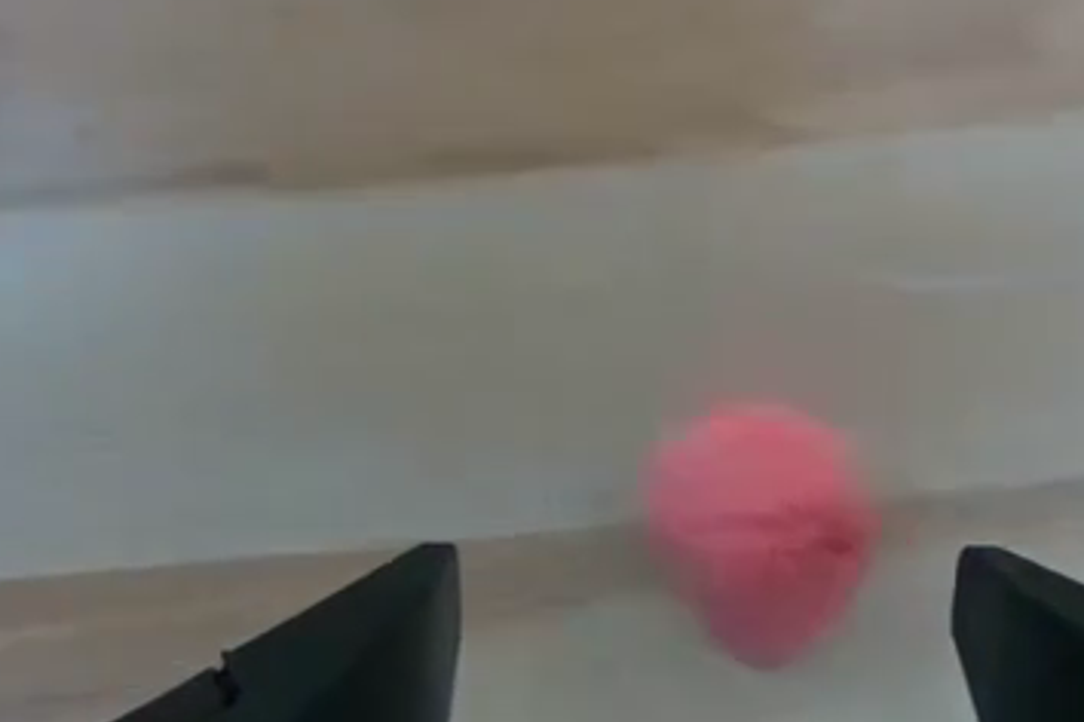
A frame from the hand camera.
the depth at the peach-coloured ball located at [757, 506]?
124 millimetres
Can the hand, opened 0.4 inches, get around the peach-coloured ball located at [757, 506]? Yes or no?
No
